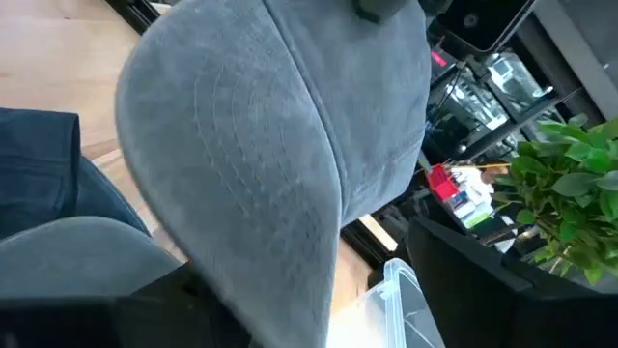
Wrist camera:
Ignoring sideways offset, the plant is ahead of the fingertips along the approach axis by 10.2 inches.
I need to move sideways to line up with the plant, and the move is 11.3 inches to the right.
